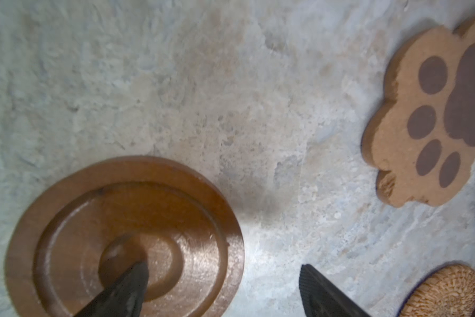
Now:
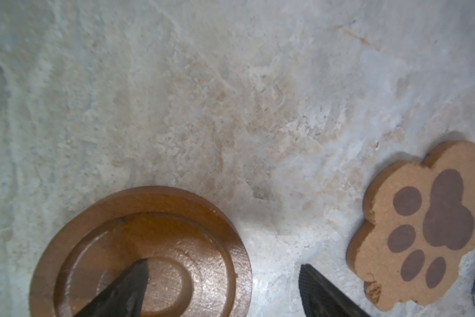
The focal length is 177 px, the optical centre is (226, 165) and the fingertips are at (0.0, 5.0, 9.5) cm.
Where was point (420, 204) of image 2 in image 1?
[445, 81]
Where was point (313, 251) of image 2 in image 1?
[327, 131]
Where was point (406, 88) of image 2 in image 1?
out of view
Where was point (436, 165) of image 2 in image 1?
[467, 35]
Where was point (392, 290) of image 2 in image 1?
[405, 184]
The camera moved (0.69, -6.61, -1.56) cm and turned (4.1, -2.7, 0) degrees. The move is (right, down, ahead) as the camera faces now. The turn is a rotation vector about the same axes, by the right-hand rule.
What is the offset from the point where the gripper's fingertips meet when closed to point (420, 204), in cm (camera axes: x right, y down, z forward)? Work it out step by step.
Same point in image 1: (445, 81)
Lens distortion: small, but non-square pixels can throw off triangulation
Depth ≈ 12.3 cm
Right of the camera ≈ 13.5 cm
Down from the camera ≈ 2.5 cm
From the fingertips = (right, down, depth) - fingertips = (13.5, 2.5, 12.3) - (0.0, 5.0, 9.5) = (13.5, -2.5, 2.8) cm
If I closed now, would that point be between the fingertips? no
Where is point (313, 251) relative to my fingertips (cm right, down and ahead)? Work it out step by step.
Same point in image 1: (327, 131)
Lens distortion: small
Corrected for the turn = (327, 131) rotated by (-4.1, 2.7, 0) degrees = (337, 143)
Disparity in y = 143 - 251 = -108 px
Pixels from centre = 143 - 165 = -22 px
Depth = (focal length * move down - pixels from centre * move ahead) / disparity = (177 * (-6.61) - (-22) * (-1.56)) / (-108) = (-1169.97 - 34.32) / (-108) = -1204.29 / (-108) = 11.2 cm
Right of the camera ≈ 5.4 cm
Down from the camera ≈ 5.0 cm
From the fingertips = (right, down, depth) - fingertips = (5.4, 5.0, 11.2) - (0.0, 5.0, 9.5) = (5.4, 0.0, 1.7) cm
If I closed now, would that point be between the fingertips? no
